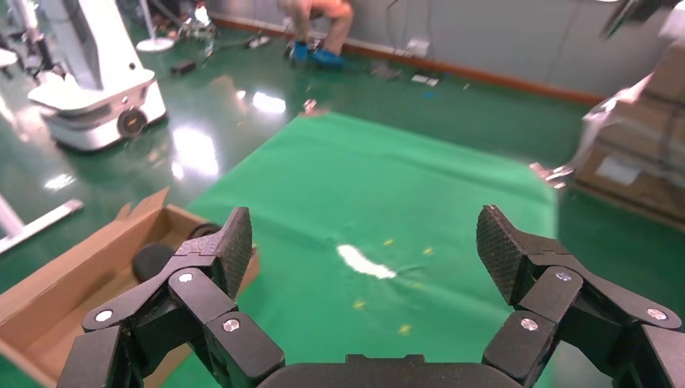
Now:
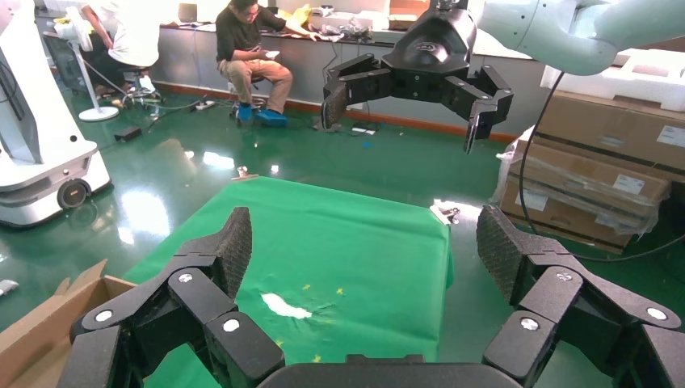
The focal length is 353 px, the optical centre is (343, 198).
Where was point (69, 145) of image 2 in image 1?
[128, 73]
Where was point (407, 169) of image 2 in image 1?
[471, 125]
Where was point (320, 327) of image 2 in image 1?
[406, 291]
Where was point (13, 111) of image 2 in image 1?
[76, 32]
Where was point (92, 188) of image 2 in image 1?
[149, 119]
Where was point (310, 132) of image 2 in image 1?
[366, 78]
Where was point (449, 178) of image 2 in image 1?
[517, 139]
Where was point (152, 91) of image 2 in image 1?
[206, 24]
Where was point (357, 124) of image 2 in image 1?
[419, 72]
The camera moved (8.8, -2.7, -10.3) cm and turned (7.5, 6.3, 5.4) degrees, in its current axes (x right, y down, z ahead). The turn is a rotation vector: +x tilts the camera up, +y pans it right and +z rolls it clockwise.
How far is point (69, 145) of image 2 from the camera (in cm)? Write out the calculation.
In image 1: (128, 73)
Lens distortion: small
With the camera's turn undone = (128, 73) rotated by (-7.5, -6.3, -5.4) degrees = (70, 139)
Shift in y = 139 − 145 = -6 px, too small to triangulate
Depth by eye ≈ 211.4 cm
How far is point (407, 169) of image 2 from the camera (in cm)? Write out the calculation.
In image 1: (471, 125)
Lens distortion: small
With the camera's turn undone = (471, 125) rotated by (-7.5, -6.3, -5.4) degrees = (422, 164)
Shift in x = 422 − 407 = 15 px
Pixels from centre = 422 − 343 = 79 px
Depth = (focal length × move right − pixels from centre × move ahead) ÷ shift = (353 × 8.8 − 79 × (-10.3)) ÷ 15 = (3106.4 − (-813.7)) ÷ 15 = 3920.1 ÷ 15 = 261.3 cm
